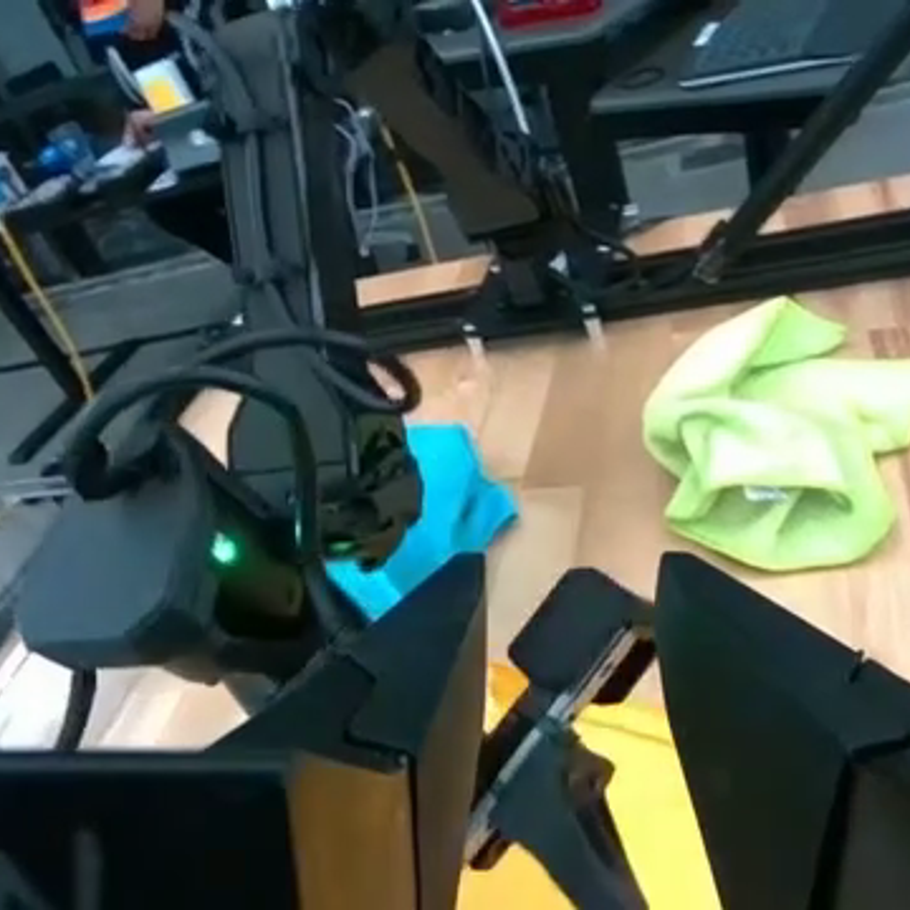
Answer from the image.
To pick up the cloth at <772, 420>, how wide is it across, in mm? 145 mm
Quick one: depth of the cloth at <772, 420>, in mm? Depth: 479 mm.
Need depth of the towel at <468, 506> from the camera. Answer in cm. Somewhere near 52.8 cm.
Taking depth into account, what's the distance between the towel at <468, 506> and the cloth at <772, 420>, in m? About 0.193 m.
